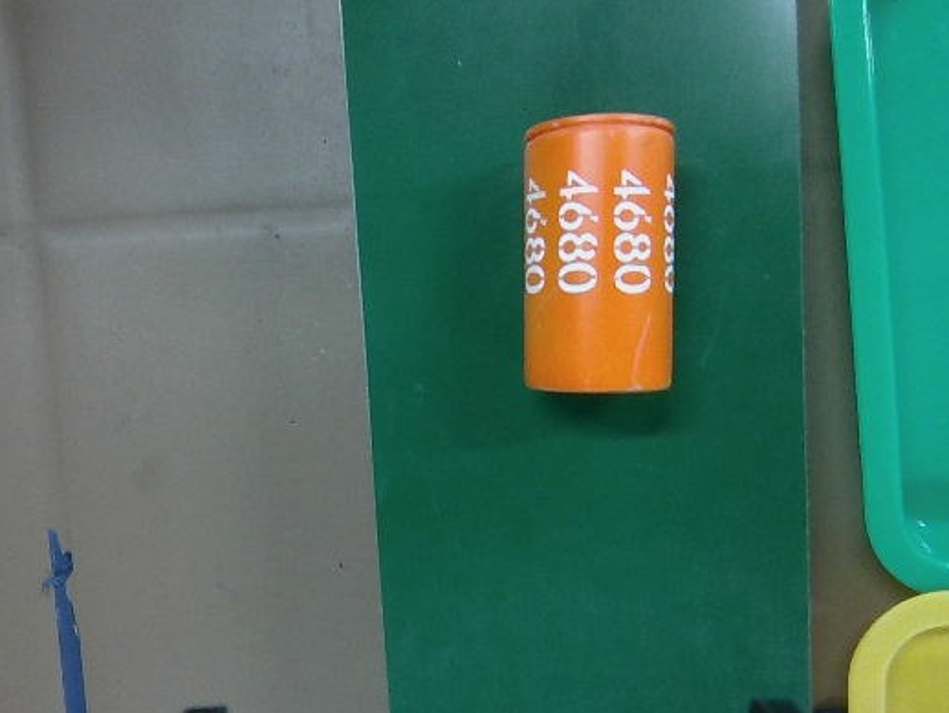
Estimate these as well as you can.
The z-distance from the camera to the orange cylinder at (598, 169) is 24.9 centimeters.
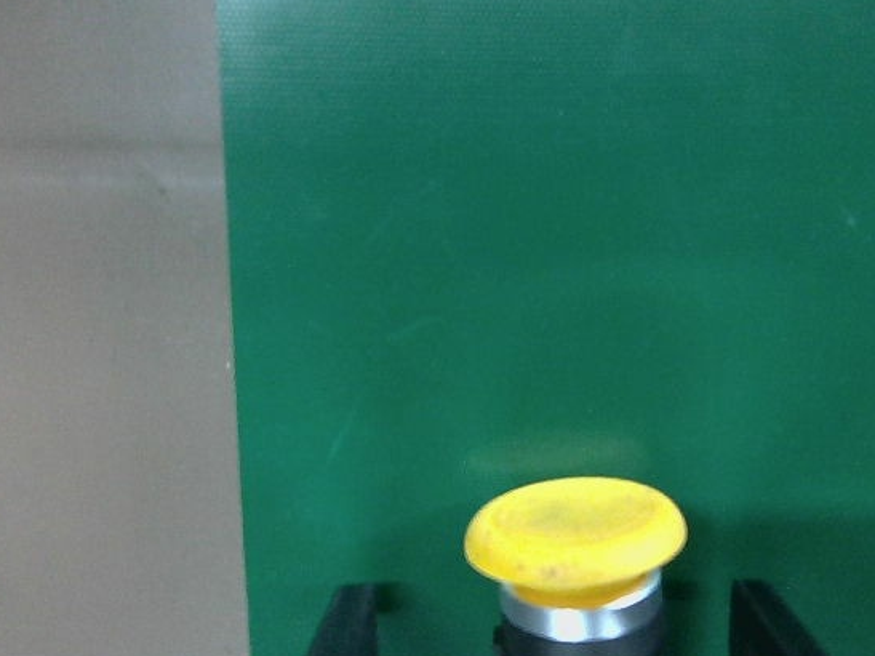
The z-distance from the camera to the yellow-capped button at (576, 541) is 12.5 centimeters.
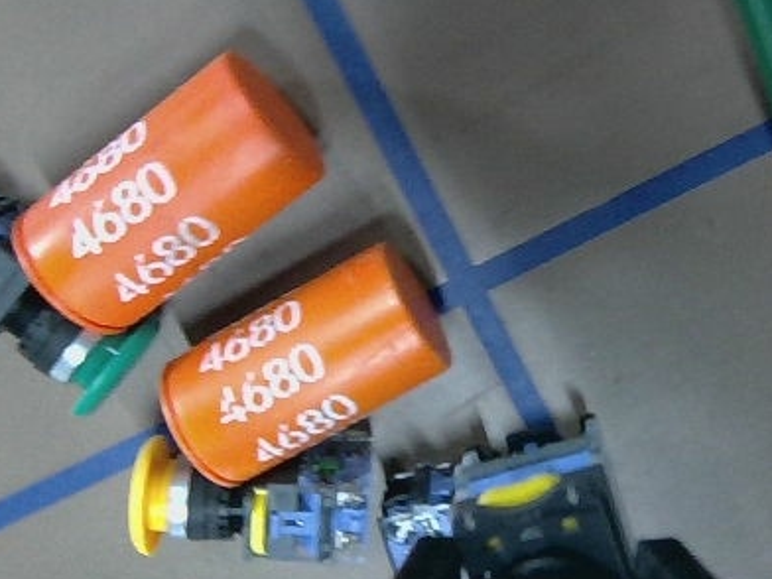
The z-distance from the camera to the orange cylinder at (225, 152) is 24.8 centimeters.
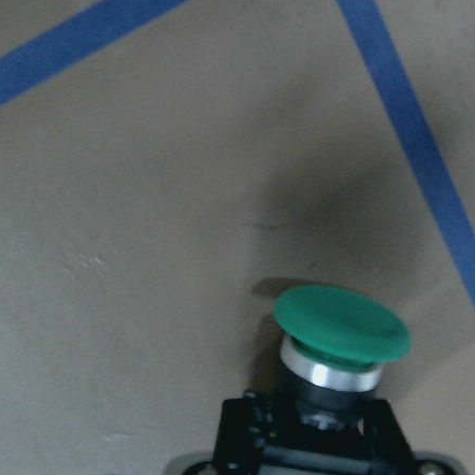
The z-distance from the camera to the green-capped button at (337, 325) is 13.9 centimeters.
